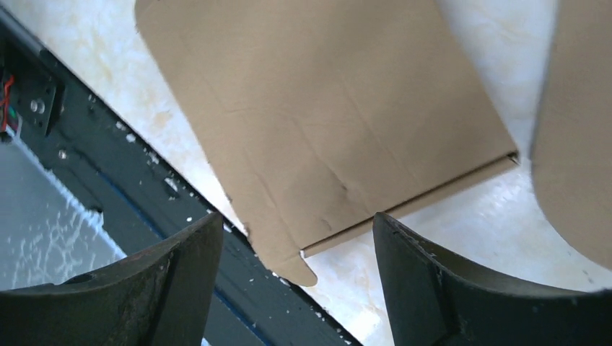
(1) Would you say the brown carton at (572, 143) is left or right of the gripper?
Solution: right
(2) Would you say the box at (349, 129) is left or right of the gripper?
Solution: right
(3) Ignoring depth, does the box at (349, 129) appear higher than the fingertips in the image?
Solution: yes
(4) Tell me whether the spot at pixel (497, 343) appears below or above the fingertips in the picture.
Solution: below
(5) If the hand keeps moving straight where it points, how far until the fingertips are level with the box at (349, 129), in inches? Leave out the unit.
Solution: 2.0
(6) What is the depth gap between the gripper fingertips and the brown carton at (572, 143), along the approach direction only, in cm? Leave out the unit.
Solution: 3.2
